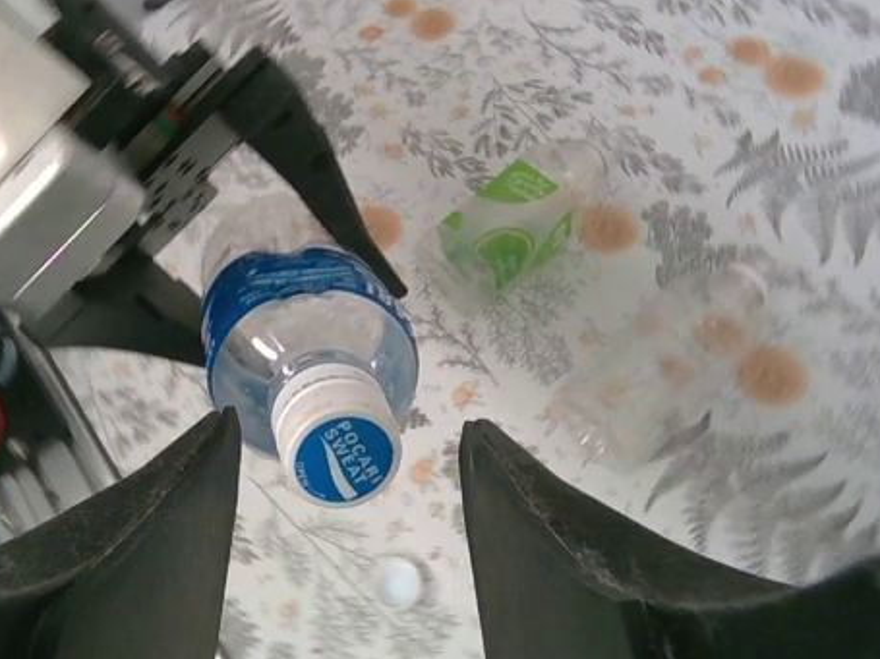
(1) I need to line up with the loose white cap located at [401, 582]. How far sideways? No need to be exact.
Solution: Right: 28 millimeters
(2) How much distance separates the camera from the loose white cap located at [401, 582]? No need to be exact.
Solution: 459 millimeters
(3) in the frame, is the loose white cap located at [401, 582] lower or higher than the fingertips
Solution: Lower
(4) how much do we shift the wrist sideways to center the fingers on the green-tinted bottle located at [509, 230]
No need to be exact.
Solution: Right: 99 millimeters
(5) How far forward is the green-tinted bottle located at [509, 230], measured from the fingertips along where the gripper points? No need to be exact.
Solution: 289 millimeters
